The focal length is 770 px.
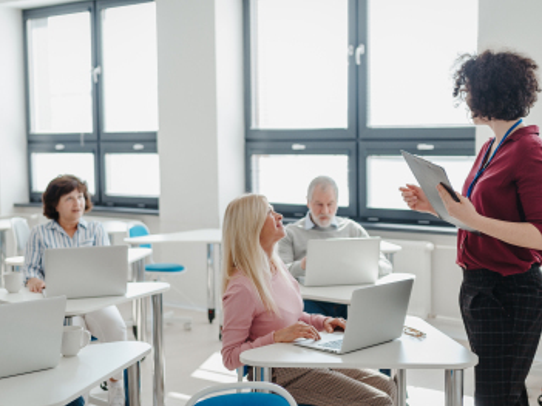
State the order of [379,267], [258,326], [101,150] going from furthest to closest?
[101,150], [379,267], [258,326]

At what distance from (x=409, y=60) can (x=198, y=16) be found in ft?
5.73

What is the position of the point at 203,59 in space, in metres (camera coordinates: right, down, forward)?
(-0.53, -1.13, 6.07)

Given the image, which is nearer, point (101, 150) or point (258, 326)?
point (258, 326)

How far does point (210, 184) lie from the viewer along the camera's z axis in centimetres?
615

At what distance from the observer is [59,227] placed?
4040mm

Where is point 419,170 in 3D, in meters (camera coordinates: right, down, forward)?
(0.43, -0.09, 2.19)

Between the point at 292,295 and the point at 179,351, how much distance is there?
2354 millimetres

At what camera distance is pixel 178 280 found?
254 inches

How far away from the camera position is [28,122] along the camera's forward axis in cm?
795

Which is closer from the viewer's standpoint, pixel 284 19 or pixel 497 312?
pixel 497 312

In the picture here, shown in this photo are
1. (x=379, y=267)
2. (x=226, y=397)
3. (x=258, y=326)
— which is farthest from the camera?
(x=379, y=267)

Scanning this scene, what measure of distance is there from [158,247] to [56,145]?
1866mm

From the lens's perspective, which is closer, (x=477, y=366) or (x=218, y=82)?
(x=477, y=366)

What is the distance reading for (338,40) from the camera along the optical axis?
5.77 metres

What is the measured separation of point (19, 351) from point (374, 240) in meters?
1.73

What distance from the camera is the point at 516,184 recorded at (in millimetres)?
2156

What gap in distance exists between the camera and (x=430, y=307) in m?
5.22

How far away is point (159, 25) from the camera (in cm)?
635

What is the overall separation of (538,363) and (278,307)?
2277 millimetres

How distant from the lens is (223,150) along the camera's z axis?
20.1 feet

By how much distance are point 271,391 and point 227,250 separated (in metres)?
0.71

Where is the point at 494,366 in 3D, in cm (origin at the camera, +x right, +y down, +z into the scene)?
(65, 47, 218)
